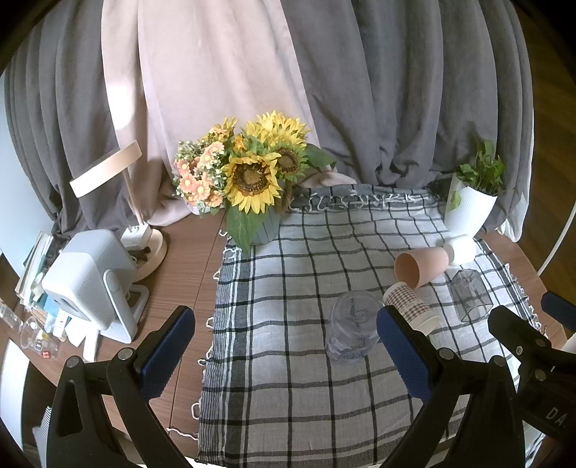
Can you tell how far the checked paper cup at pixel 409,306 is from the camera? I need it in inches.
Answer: 11.4 inches
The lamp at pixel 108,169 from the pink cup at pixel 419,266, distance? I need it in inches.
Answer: 22.7 inches
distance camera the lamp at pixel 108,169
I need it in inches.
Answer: 11.1 inches
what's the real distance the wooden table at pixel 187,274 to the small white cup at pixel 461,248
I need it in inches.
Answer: 24.0 inches
